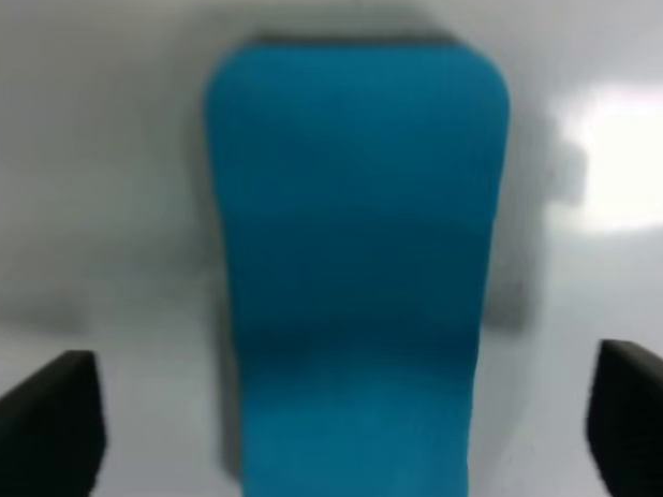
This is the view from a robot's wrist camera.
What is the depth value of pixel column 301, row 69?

It's 12.3 cm away.

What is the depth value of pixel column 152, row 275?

It's 14.8 cm away.

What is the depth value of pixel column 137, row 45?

It's 13.0 cm away.

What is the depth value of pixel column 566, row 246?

It's 15.0 cm away.

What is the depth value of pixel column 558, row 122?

It's 13.8 cm away.

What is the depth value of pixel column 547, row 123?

It's 13.8 cm away.

